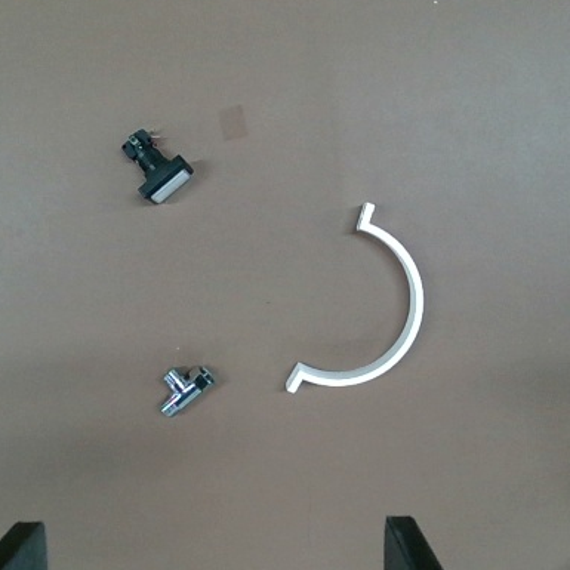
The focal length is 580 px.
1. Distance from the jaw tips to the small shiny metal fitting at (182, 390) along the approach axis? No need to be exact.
about 0.40 metres
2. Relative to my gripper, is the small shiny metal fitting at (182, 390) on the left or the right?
left
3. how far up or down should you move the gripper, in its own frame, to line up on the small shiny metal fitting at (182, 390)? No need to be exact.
down: 0.05 metres
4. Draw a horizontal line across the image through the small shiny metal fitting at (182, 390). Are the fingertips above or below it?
below
